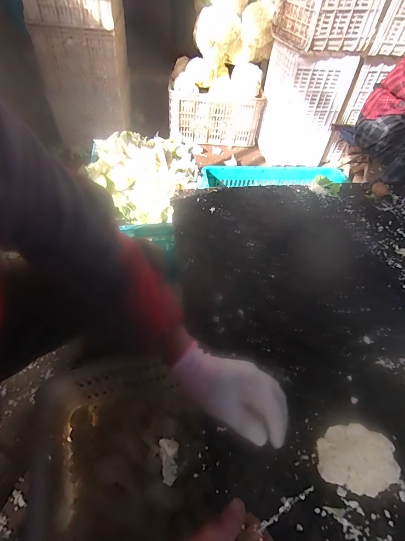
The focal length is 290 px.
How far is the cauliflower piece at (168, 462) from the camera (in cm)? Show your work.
Endpoints: (168, 438), (168, 486)
Real size ≈ 6.5 cm
Size in the image = 486 - 438 = 48 px
Distance from the camera = focal length × real size / size in the image = 290 × 6.5 / 48 = 39.3 cm
